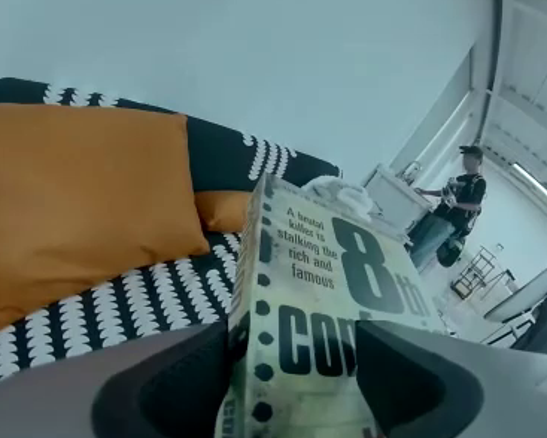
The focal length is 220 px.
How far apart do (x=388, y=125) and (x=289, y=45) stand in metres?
1.038

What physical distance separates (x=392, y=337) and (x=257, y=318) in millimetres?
53

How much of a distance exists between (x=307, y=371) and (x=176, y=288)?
466mm

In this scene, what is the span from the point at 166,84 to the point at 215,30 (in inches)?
7.91

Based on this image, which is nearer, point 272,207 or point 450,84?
point 272,207

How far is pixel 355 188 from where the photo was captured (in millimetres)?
1020

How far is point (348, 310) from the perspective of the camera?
10.6 cm

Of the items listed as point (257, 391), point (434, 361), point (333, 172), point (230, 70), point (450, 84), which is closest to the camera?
point (434, 361)

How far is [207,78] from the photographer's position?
59.7 cm

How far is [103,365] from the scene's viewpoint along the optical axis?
4.8 cm

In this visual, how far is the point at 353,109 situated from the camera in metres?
1.065

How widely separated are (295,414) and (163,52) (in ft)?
2.350

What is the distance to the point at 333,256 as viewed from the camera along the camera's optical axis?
122 mm

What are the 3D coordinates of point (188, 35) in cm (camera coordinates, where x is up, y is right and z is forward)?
(48.2, -23.2, 47.9)

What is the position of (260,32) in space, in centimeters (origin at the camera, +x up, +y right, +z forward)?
(56.9, -5.1, 56.8)

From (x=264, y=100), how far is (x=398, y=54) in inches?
33.37

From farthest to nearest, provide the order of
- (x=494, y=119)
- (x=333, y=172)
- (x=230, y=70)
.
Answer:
(x=494, y=119) > (x=333, y=172) > (x=230, y=70)

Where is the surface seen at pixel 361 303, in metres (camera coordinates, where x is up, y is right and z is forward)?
(-0.046, 0.047, 0.111)

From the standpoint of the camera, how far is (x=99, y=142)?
0.377 meters

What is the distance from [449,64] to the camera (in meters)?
1.252

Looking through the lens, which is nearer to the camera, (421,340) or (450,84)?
(421,340)

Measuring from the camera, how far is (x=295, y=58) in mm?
698
